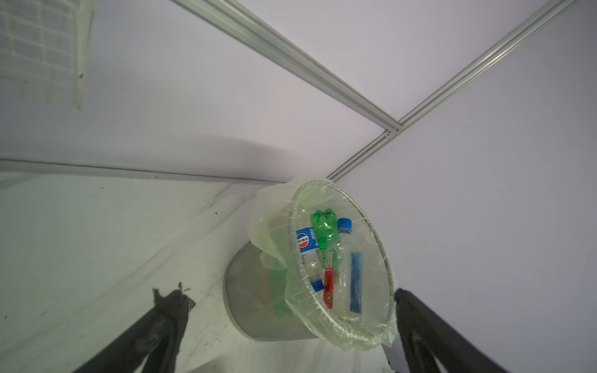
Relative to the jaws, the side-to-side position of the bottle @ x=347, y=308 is 9 cm to the right.
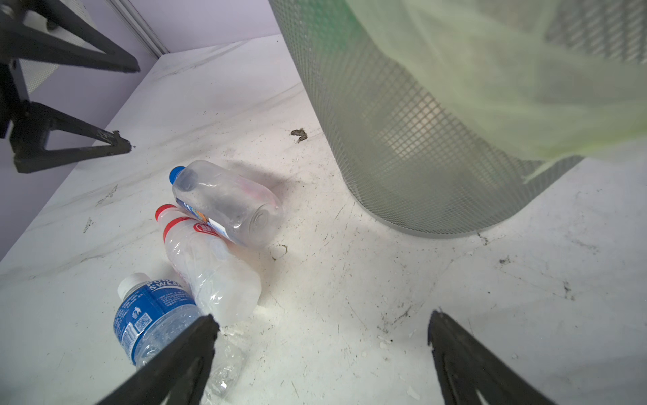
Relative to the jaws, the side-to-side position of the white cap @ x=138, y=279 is 20 cm to the left.
